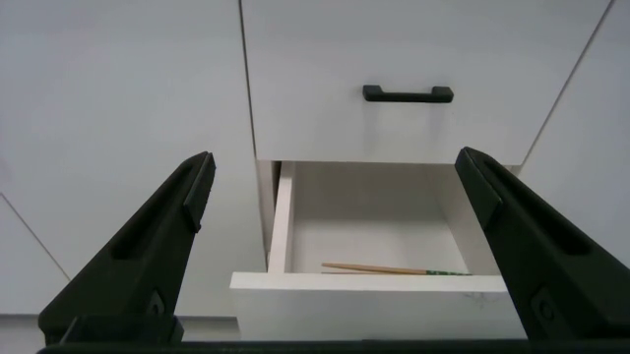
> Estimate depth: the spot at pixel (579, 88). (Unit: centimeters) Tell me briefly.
Maybe 38.2 cm.
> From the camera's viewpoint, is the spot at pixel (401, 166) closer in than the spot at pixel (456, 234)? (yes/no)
No.
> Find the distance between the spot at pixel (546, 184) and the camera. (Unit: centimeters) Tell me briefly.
I'd say 47.6 cm.
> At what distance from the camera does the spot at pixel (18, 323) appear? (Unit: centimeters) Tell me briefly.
68.3 cm.
